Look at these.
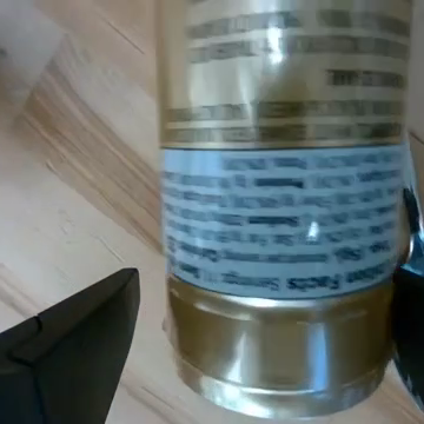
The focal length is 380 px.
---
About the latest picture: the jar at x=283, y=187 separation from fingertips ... 43 mm
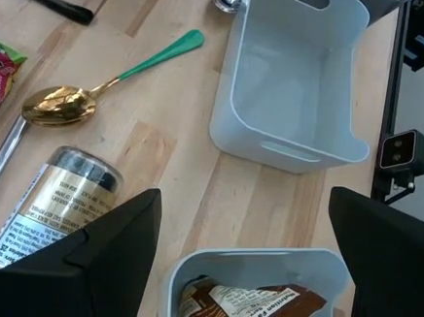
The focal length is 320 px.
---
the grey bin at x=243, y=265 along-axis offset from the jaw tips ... 111 mm
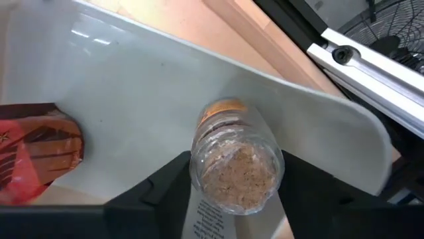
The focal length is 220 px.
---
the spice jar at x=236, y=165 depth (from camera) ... 82 mm
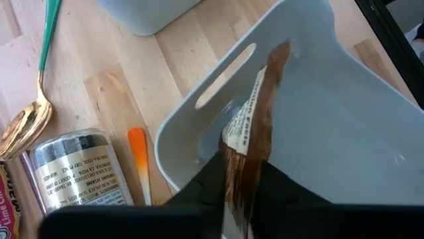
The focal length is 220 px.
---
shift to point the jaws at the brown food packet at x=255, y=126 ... 6 mm right, then 25 mm up
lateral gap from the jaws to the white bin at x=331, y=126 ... 93 mm right
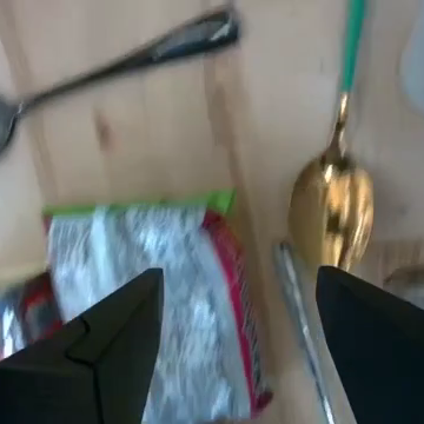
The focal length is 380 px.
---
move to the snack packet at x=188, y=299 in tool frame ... 19 mm left, then 48 mm down, then 66 mm forward
